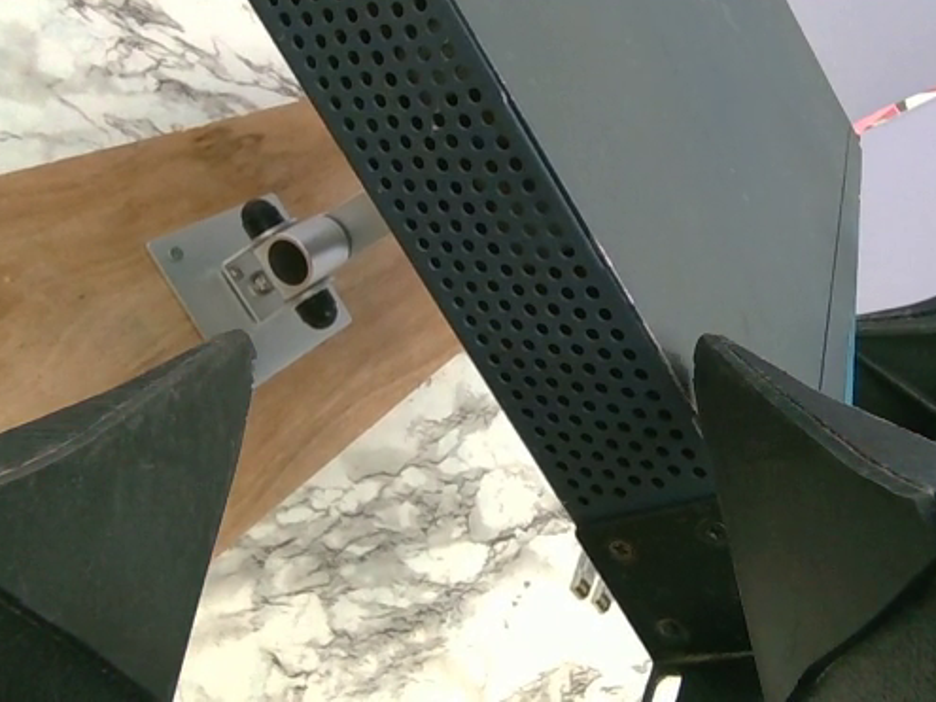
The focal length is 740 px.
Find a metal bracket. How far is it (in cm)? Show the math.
Pixel: (210, 265)
Edge pixels: (206, 220), (298, 357)
Apparent size = √((298 - 206)² + (357 - 220)²) = 165 px
True size ≈ 9.9 cm
Distance from the camera = focal length · true size / apparent size = 740 · 9.9 / 165 = 44.4 cm
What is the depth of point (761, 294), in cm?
21.5
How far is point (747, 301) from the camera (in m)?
0.203
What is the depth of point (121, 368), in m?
0.375
